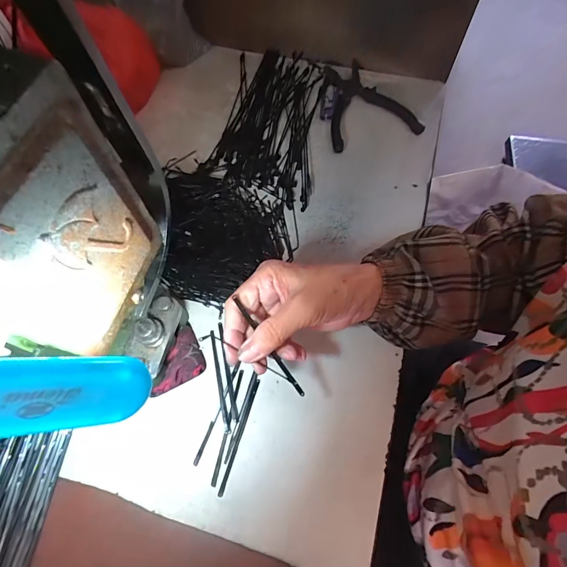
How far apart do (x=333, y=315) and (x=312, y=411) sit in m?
0.105

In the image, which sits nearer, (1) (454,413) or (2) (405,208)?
(1) (454,413)

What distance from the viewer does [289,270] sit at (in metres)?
0.286

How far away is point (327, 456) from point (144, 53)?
1.808 ft

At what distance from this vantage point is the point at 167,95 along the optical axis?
1.671 feet

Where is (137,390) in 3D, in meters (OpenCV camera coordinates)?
(-0.059, 0.044, 0.142)

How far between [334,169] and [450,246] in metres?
0.207

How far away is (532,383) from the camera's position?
249 mm

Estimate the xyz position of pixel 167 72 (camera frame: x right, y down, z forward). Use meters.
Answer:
(-0.179, -0.324, 0.537)

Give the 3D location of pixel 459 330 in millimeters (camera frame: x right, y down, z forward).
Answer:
(159, 42, 315)

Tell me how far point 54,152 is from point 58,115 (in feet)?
0.049

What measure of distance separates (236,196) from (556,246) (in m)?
0.331

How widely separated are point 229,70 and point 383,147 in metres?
0.278

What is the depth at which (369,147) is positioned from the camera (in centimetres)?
47.5

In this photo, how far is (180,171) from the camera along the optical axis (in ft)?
1.494

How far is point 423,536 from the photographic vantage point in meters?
0.354

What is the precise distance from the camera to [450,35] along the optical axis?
0.653 meters

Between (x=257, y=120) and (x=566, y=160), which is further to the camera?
(x=566, y=160)

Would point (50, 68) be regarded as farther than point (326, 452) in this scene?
No

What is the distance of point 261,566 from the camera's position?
0.898ft

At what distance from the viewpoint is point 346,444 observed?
31.2 cm

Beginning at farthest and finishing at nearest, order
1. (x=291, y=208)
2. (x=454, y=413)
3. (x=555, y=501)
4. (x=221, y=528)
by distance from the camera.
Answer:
(x=291, y=208) → (x=454, y=413) → (x=221, y=528) → (x=555, y=501)

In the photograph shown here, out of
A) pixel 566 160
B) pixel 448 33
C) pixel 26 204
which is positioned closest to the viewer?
pixel 26 204
